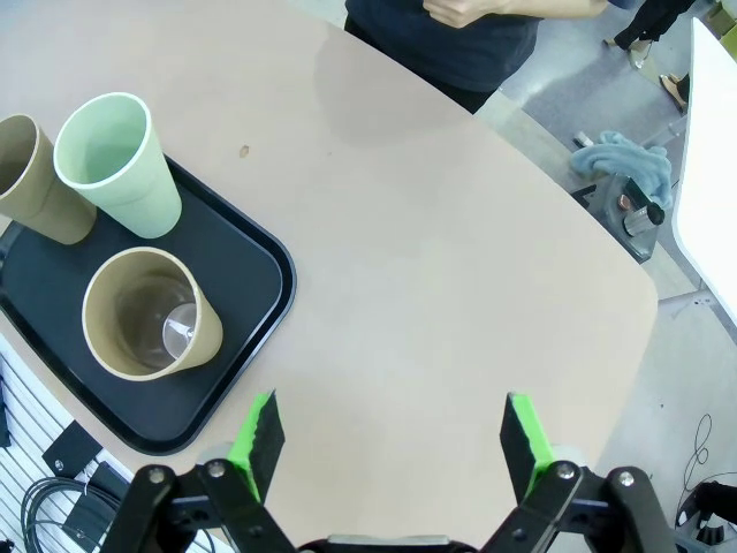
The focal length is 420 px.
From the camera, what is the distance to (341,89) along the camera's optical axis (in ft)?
1.585

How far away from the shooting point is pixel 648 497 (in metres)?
0.075

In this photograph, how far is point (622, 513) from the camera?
0.250 ft

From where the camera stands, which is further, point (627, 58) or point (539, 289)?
point (627, 58)

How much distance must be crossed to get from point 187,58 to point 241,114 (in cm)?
13.2

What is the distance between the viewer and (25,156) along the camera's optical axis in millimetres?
284

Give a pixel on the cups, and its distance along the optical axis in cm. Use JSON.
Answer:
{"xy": [151, 318], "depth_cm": 36.3}

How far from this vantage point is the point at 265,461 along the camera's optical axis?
0.395ft

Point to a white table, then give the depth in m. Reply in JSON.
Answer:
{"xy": [713, 151], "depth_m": 0.698}

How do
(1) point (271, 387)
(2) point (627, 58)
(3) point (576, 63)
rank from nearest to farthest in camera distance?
(1) point (271, 387), (3) point (576, 63), (2) point (627, 58)

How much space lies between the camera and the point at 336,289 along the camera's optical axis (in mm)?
434

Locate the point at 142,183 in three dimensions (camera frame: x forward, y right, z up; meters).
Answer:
(0.284, -0.180, 0.082)

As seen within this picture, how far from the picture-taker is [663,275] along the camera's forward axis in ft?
5.379

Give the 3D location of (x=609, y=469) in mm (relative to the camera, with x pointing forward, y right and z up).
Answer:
(1427, 1023, -775)

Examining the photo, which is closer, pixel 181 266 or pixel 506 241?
pixel 181 266

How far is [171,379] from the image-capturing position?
378 mm

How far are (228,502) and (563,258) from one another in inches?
20.35

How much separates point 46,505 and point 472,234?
738mm

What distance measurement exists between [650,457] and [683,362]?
20.23 inches
